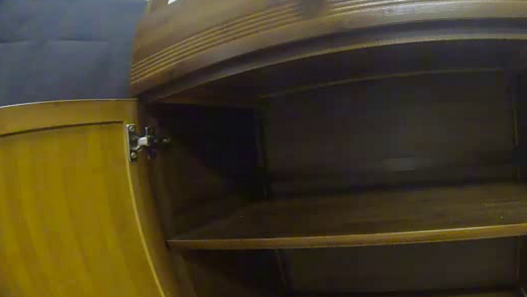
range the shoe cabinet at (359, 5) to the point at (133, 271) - 0.42 metres
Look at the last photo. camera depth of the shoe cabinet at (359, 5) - 0.29 metres
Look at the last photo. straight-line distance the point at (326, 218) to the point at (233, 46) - 0.26 metres
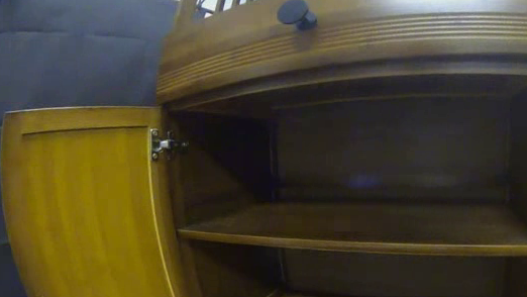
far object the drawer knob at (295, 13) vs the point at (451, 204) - the point at (451, 204)
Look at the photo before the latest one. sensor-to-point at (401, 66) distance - 0.46 metres
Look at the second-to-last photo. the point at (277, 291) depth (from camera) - 0.67 metres
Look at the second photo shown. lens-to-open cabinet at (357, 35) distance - 0.34 metres
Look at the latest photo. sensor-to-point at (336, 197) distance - 0.66 metres
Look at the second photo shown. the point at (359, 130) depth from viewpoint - 0.64 metres
